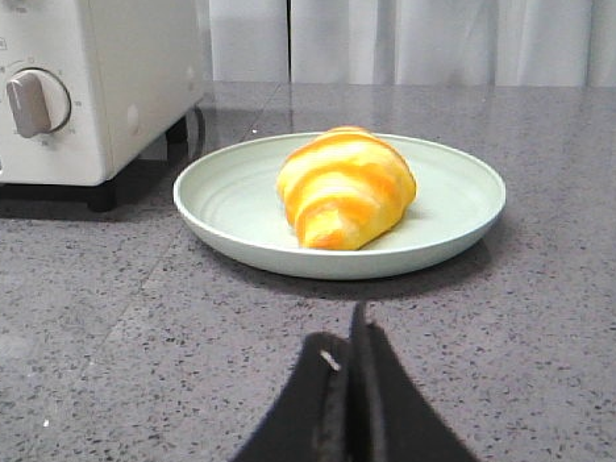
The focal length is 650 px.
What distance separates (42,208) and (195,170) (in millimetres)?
102

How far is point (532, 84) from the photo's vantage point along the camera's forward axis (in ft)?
2.385

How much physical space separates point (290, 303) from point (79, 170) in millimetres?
156

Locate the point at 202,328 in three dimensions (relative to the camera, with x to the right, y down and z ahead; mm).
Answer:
(-48, 44, 302)

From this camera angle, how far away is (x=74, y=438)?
24.1 centimetres

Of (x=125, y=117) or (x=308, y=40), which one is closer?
(x=125, y=117)

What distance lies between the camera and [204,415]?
0.250m

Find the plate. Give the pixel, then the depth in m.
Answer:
(457, 212), 0.394 m

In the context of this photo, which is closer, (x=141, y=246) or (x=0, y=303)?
(x=0, y=303)

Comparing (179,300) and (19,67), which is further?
(19,67)

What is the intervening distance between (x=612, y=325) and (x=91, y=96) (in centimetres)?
29.4

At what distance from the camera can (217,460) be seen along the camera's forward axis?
23.0cm

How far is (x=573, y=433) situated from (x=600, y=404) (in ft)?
0.074

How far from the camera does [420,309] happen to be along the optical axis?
313 mm

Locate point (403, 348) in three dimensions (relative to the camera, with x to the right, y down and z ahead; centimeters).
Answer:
(4.2, 5.1, 28.5)

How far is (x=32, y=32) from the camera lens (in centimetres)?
35.1

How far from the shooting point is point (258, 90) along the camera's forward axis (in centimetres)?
72.4

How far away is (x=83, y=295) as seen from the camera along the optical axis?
32.9 cm
